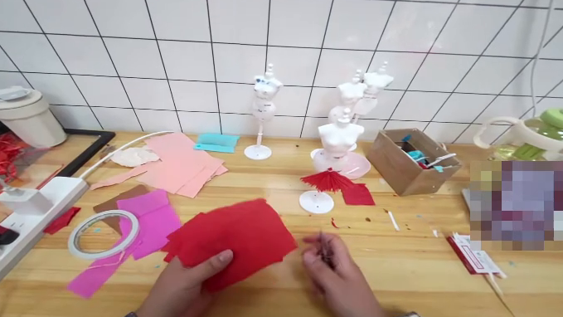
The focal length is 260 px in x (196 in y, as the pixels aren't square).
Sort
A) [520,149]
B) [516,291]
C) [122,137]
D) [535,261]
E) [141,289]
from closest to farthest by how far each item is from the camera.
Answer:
[141,289]
[516,291]
[535,261]
[520,149]
[122,137]

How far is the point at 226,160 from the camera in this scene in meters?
0.565

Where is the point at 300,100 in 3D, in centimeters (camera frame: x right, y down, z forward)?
(4.2, -16.9, 56.8)

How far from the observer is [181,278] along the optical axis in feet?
0.928

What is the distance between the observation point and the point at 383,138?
546 mm

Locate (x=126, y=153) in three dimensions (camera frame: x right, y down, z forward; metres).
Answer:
(-0.330, -0.013, 0.535)

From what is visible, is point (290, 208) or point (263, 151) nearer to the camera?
point (290, 208)

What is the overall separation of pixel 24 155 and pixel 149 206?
1.175ft

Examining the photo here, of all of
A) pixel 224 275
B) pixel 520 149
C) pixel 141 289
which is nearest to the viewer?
pixel 224 275

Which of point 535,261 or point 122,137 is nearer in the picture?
point 535,261

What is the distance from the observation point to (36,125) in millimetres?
488

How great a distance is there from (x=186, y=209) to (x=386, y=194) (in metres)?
0.384

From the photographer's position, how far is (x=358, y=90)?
1.451 feet

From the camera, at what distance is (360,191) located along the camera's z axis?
518 mm

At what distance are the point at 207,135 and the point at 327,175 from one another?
36.7 cm

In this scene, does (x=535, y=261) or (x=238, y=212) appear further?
(x=535, y=261)

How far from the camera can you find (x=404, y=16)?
0.420 m

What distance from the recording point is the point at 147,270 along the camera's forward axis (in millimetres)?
366

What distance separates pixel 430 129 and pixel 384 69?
1.133ft

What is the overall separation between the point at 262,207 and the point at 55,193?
353 millimetres

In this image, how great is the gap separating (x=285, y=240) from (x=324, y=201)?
0.196 m

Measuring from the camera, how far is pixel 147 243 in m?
0.391

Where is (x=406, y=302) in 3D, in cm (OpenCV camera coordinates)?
(16.7, 25.3, 37.2)
